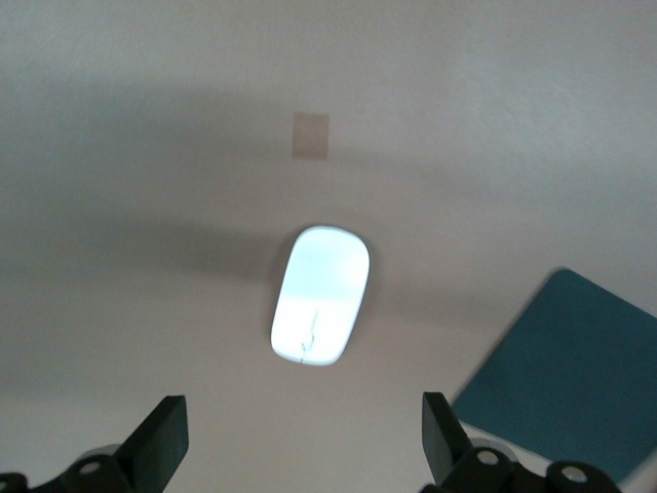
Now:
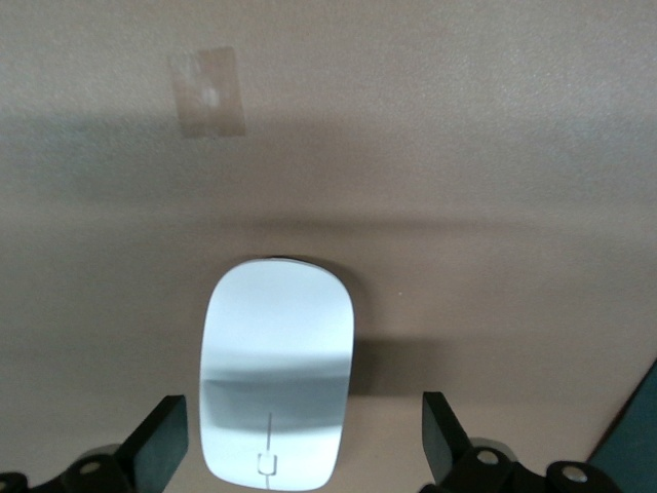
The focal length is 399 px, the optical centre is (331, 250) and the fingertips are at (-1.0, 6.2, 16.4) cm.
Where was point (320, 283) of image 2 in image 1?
[354, 246]
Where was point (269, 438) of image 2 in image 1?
[313, 323]
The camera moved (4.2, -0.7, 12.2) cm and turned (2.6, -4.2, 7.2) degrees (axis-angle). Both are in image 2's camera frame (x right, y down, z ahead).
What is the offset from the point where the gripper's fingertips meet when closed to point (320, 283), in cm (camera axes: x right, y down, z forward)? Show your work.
Same point in image 1: (354, 246)
Lens distortion: small
Without the rotation = (354, 246) rotated by (-2.6, 4.2, -7.2) degrees = (384, 259)
Disparity in x = 384 − 320 = 64 px
Pixels from centre = 384 − 331 = 53 px
Depth = (focal length × move right − pixels from centre × move ahead) ÷ disparity = (399 × 4.2 − 53 × 12.2) ÷ 64 = (1675.8 − 646.6) ÷ 64 = 1029.2 ÷ 64 = 16.1 cm
Right of the camera = (x − centre x) × depth ÷ focal length = (320 − 331) × 16.1 ÷ 399 = -0.4 cm
Down from the camera = (y − centre y) × depth ÷ focal length = (283 − 250) × 16.1 ÷ 399 = 1.3 cm
From the fingertips = (right, down, depth) − fingertips = (-0.4, 1.3, 16.1) − (-1.0, 6.2, 16.4) = (0.6, -4.9, -0.3) cm
Between the fingers? no
